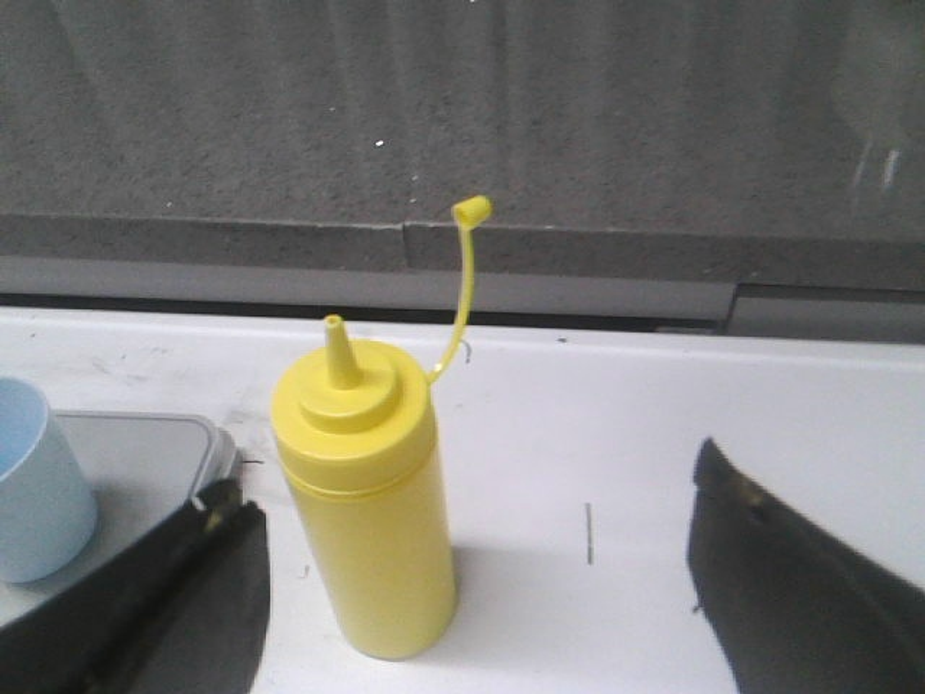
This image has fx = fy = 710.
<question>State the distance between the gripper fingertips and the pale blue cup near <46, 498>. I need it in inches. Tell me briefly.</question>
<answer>11.2 in from the fingertips.</answer>
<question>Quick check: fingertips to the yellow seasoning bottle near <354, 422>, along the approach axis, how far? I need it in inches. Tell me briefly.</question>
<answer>Estimated 4.8 in.</answer>
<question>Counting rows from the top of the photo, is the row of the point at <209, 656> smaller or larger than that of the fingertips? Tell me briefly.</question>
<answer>The row number is larger for the point at <209, 656>.</answer>
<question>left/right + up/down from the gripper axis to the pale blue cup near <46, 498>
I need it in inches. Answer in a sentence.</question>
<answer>Shift 7.5 in left and 4.5 in down.</answer>
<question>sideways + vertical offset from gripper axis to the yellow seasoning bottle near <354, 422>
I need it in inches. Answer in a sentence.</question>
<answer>Shift 1.6 in left and 1.8 in down.</answer>
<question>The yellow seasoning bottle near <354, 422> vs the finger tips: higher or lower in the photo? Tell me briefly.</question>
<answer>The yellow seasoning bottle near <354, 422> is higher in the photo.</answer>
